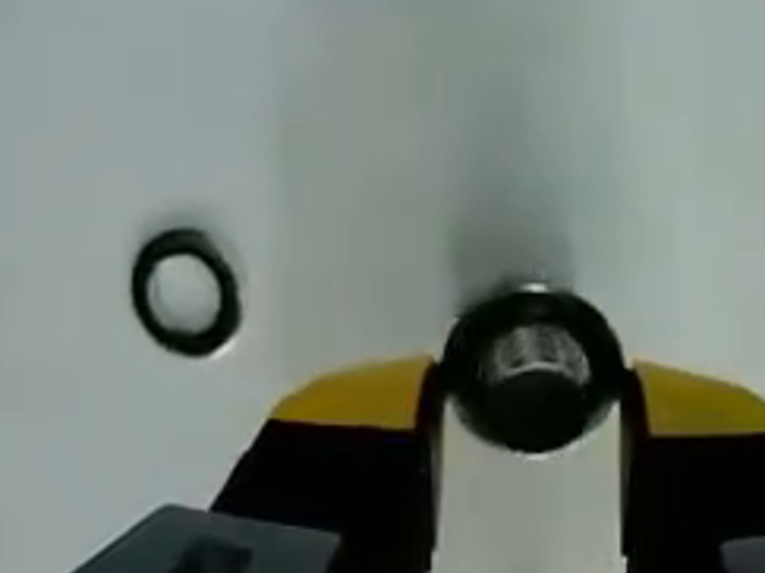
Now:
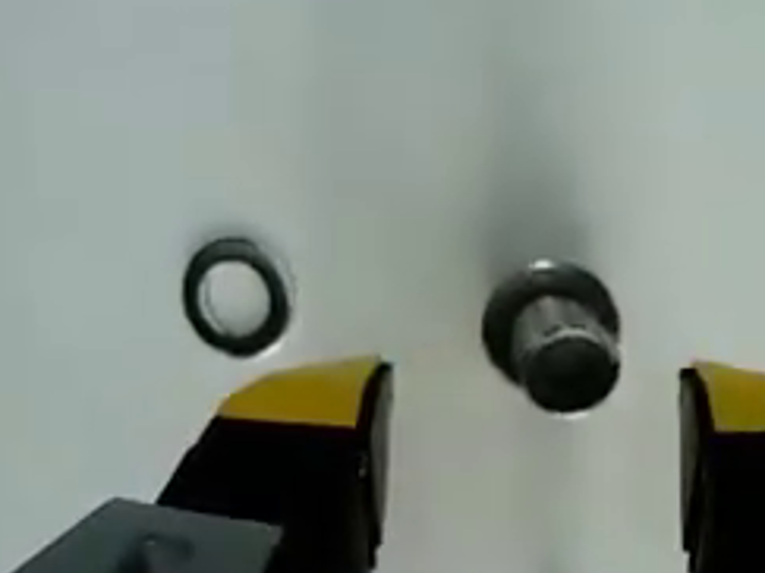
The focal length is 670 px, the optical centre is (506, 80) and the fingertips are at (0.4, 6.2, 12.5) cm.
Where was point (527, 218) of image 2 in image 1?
[502, 223]
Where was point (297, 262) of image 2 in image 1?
[250, 258]
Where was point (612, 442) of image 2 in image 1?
[587, 462]
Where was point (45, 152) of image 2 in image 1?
out of view
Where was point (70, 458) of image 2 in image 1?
[33, 455]
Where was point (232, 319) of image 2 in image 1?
[181, 315]
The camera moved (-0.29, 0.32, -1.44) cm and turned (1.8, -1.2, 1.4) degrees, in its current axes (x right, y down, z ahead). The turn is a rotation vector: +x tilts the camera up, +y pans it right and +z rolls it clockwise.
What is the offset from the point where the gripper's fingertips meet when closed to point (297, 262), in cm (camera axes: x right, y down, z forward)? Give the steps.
Same point in image 1: (250, 258)
Lens distortion: too large to triangulate
Estimated depth ≈ 17.9 cm
Right of the camera ≈ -5.9 cm
Down from the camera ≈ 5.2 cm
From the fingertips = (right, down, depth) − fingertips = (-5.9, 5.2, 17.9) − (0.4, 6.2, 12.5) = (-6.3, -1.0, 5.4) cm
Between the fingers? no
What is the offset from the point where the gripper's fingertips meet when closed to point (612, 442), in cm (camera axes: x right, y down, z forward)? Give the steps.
Same point in image 1: (587, 462)
Lens distortion: too large to triangulate
Estimated depth ≈ 16.8 cm
Right of the camera ≈ 3.0 cm
Down from the camera ≈ 10.2 cm
From the fingertips = (right, down, depth) − fingertips = (3.0, 10.2, 16.8) − (0.4, 6.2, 12.5) = (2.6, 4.0, 4.3) cm
Between the fingers? no
